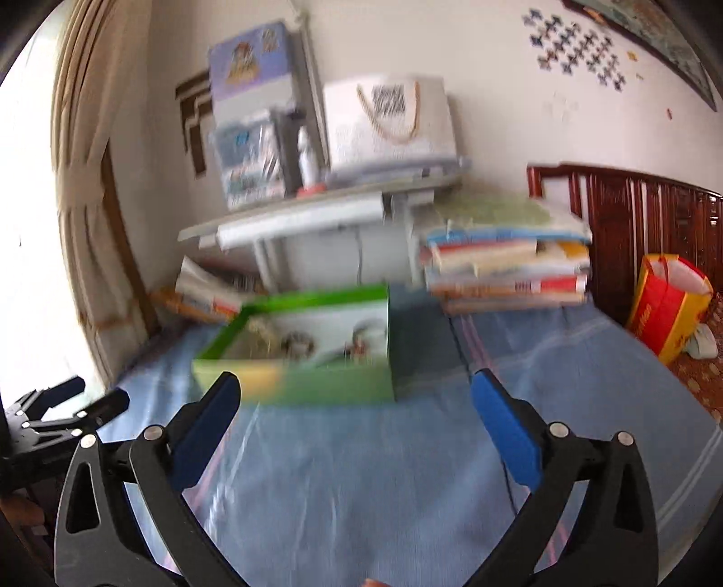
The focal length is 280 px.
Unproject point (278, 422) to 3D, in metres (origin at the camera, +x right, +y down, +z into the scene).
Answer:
(-0.102, 0.165, 0.319)

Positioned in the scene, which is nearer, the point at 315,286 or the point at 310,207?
the point at 310,207

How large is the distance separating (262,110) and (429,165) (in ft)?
1.052

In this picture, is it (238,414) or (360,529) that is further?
(238,414)

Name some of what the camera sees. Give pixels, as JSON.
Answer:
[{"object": "dark wooden headboard", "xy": [633, 212]}]

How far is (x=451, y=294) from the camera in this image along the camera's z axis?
0.477m

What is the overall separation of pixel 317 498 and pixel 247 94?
702mm

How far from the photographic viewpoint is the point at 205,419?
74 mm

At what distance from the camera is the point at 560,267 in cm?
37.6

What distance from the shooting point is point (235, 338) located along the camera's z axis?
456 millimetres

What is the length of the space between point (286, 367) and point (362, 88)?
1.587 feet

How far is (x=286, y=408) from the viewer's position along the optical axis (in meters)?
0.341

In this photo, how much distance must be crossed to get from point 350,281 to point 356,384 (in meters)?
0.425

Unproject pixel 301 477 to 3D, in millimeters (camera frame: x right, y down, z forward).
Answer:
(-59, 193, 241)

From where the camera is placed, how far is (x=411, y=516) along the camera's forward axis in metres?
0.185

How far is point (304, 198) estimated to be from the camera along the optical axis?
1.190ft

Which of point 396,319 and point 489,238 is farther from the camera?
point 396,319

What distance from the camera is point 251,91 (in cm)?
45.0
